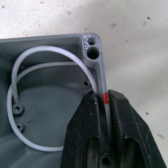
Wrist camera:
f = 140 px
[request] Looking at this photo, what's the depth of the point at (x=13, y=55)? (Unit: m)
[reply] Approx. 0.096 m.
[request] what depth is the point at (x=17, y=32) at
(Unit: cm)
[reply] Approx. 11.5 cm.
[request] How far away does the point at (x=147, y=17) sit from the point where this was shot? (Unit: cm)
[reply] Approx. 12.5 cm.
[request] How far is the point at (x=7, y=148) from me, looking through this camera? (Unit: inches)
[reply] Approx. 3.5 in.
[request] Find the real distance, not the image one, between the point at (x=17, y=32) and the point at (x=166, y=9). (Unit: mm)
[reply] Approx. 137 mm.
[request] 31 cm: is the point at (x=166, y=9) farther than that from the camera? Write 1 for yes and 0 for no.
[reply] 0
